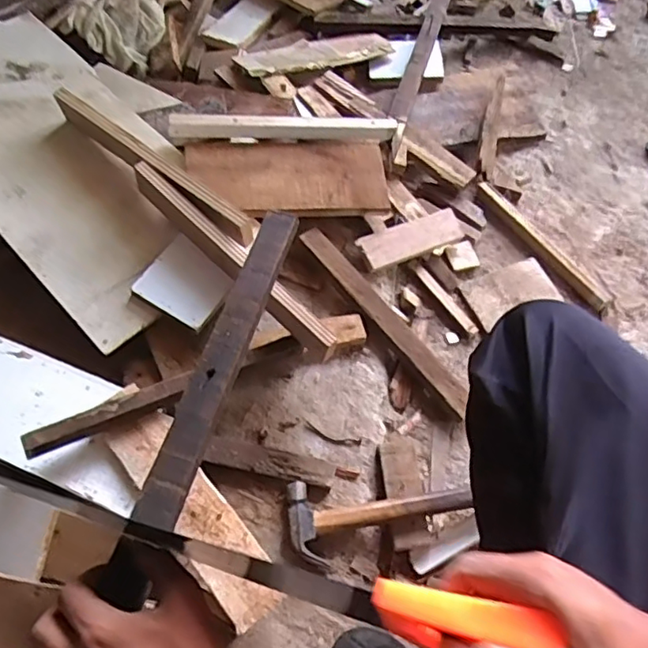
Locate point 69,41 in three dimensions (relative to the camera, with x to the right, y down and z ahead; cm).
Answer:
(-41.4, -46.0, 97.4)

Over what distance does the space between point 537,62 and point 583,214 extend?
392 millimetres

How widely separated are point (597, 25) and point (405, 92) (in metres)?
0.520

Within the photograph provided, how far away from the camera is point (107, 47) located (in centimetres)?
100.6

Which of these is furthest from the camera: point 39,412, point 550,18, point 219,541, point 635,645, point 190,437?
point 550,18

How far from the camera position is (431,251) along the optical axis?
915mm

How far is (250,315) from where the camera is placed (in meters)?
0.544

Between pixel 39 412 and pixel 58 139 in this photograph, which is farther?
pixel 58 139

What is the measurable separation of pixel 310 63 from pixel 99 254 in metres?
0.508

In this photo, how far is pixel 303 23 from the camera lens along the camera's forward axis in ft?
3.684

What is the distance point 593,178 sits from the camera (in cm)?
103.6

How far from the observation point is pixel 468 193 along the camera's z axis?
966mm

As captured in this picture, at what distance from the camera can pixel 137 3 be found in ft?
3.341

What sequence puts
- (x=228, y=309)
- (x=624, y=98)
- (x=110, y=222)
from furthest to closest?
(x=624, y=98) > (x=110, y=222) > (x=228, y=309)

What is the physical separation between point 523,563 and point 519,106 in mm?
960

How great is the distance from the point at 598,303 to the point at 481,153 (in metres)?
0.311

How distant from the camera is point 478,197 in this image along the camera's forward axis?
0.966 m

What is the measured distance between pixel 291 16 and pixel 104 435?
0.870 meters

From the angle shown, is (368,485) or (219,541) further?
(368,485)

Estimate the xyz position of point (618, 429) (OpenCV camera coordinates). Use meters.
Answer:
(0.229, 0.082, 0.466)

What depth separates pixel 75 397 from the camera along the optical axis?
68.8 centimetres

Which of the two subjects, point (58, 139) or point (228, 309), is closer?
point (228, 309)

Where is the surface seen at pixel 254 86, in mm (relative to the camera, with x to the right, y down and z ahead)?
(-117, -397, 1000)
